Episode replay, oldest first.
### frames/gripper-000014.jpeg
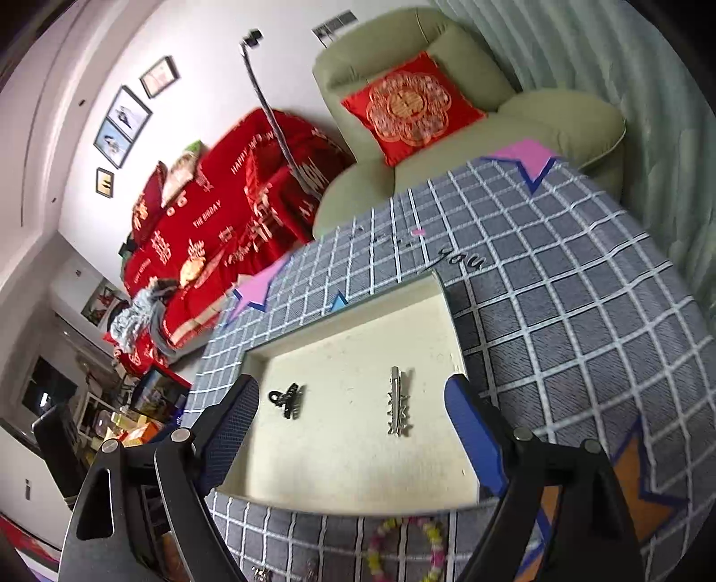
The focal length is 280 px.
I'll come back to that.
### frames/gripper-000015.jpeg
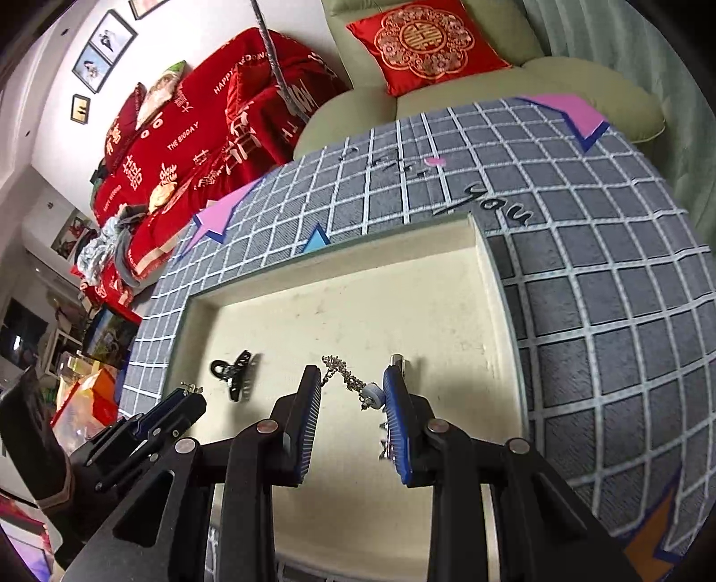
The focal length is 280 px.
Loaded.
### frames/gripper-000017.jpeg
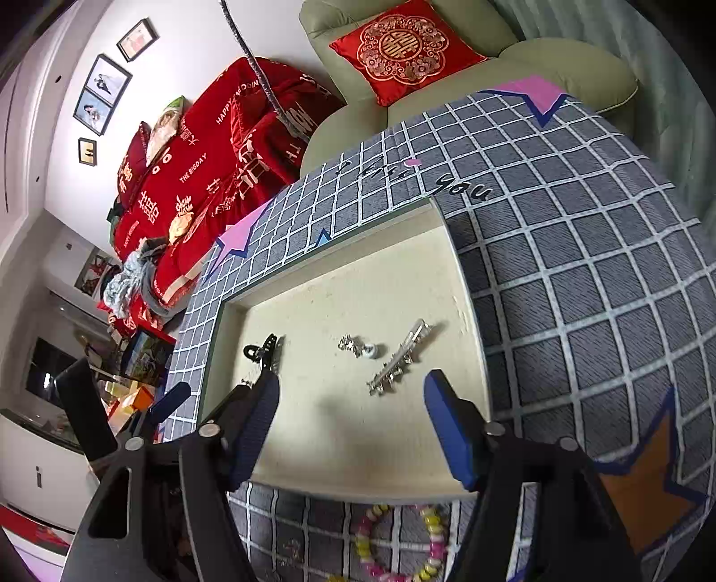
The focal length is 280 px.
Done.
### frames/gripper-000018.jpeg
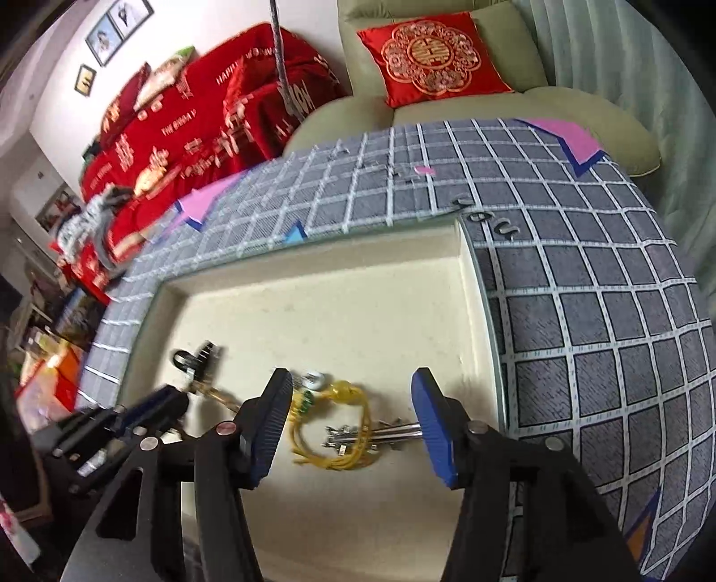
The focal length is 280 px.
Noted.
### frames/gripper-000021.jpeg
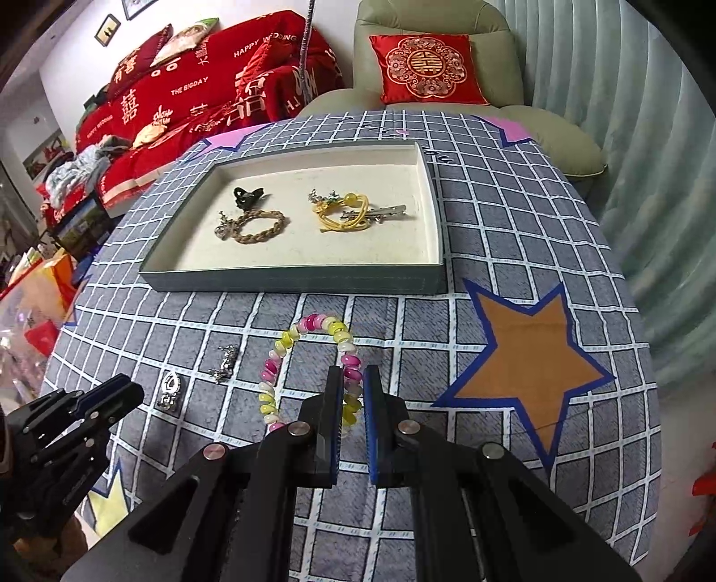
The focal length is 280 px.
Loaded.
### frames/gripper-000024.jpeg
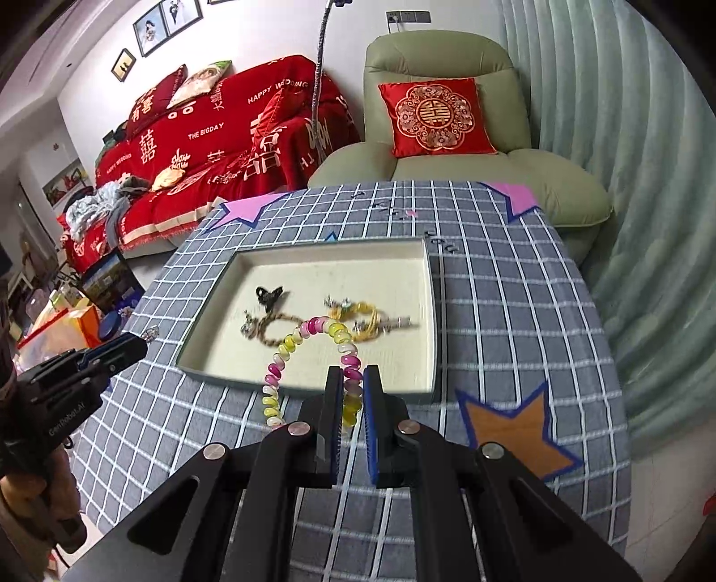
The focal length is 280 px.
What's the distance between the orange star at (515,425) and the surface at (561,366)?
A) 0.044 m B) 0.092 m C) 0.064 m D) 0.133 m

B

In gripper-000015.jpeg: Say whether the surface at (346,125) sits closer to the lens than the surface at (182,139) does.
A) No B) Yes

B

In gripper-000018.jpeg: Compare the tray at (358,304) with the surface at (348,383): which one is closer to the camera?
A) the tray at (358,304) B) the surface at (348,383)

B

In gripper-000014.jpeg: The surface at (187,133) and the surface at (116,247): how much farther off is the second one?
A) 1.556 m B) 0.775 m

B

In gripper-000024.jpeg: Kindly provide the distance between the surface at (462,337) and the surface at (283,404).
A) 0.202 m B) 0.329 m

A

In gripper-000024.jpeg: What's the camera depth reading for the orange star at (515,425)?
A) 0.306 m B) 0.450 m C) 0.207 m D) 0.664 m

C

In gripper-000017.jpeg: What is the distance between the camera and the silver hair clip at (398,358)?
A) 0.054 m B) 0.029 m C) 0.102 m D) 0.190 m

D

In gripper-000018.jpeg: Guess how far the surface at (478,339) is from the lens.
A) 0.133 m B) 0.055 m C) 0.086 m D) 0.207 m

A

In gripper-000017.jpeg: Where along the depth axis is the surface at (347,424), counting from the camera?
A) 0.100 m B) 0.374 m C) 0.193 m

C

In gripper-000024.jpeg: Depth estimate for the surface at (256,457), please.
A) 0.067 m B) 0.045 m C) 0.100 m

A

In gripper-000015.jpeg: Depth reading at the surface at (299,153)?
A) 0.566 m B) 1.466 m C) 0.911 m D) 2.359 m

A

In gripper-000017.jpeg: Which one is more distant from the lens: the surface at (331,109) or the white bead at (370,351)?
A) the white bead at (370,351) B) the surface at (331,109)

B

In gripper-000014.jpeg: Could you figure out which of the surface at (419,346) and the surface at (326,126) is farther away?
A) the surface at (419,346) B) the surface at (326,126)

B

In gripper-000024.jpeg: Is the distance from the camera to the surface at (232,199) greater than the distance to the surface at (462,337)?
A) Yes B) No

A

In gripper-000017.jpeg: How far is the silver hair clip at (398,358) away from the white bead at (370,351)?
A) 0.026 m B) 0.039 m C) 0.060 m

A

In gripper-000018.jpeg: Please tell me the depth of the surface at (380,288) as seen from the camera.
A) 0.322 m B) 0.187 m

B

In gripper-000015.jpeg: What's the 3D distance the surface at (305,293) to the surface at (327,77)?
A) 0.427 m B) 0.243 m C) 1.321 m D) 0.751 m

C

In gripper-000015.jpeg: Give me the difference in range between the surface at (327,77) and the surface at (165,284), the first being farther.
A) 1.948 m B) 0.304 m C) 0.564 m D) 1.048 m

C

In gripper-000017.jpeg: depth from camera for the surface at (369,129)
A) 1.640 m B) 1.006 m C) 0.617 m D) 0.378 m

C

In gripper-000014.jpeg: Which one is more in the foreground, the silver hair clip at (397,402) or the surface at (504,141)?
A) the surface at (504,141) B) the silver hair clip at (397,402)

B

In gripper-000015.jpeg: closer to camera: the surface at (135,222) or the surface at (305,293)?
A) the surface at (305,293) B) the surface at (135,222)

A

